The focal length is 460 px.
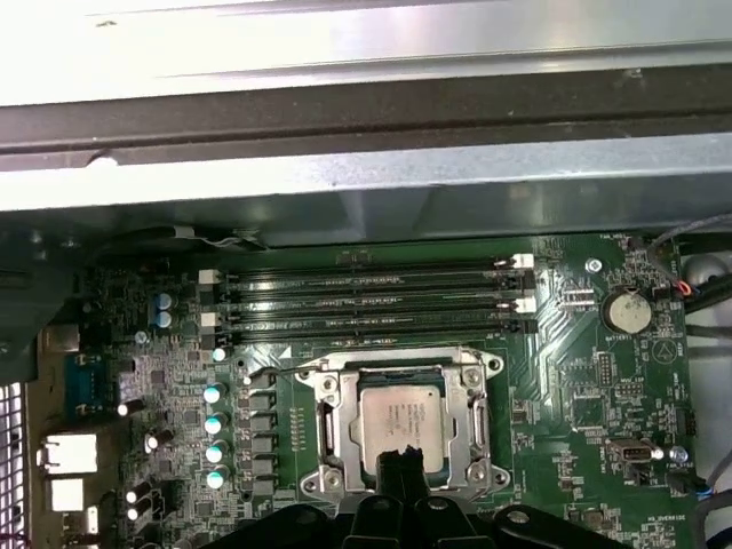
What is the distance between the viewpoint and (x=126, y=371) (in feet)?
0.75

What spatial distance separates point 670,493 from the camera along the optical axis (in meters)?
0.22

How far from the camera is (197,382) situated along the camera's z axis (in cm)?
22.8

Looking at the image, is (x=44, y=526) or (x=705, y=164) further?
(x=44, y=526)

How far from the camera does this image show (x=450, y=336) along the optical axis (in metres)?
0.22

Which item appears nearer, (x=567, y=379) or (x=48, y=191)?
(x=48, y=191)

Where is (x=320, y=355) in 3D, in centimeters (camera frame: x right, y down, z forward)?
(-2.2, 3.7, 22.6)

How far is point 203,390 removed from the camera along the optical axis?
0.23 meters

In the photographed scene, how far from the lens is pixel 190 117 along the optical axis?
0.08 metres

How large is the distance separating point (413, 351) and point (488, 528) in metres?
0.12

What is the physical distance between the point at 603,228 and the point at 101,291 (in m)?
0.25

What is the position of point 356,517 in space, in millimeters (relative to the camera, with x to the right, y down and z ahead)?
(-2, 57, 108)

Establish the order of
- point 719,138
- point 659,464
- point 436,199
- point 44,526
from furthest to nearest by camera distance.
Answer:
point 659,464
point 44,526
point 436,199
point 719,138

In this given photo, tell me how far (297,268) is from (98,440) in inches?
4.68

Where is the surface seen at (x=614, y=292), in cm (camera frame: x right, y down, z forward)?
(12.4, 0.5, 22.3)

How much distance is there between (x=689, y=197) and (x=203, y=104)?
158 mm

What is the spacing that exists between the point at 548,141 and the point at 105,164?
3.08 inches

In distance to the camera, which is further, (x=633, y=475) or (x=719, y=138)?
(x=633, y=475)

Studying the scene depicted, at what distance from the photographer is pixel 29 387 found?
19.5 centimetres

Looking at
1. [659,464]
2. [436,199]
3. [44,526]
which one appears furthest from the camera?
[659,464]

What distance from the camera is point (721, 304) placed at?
24.0 centimetres

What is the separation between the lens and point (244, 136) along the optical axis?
79 mm

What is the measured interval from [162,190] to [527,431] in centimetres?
20.5
